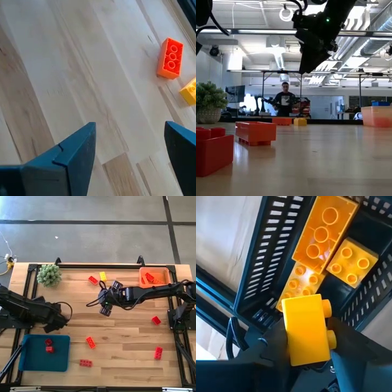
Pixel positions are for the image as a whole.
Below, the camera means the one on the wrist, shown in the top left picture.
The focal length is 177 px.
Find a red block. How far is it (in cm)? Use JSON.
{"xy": [171, 57], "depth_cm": 30.6}
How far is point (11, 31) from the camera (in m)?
0.251
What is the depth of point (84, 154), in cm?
7.8
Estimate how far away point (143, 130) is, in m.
0.269
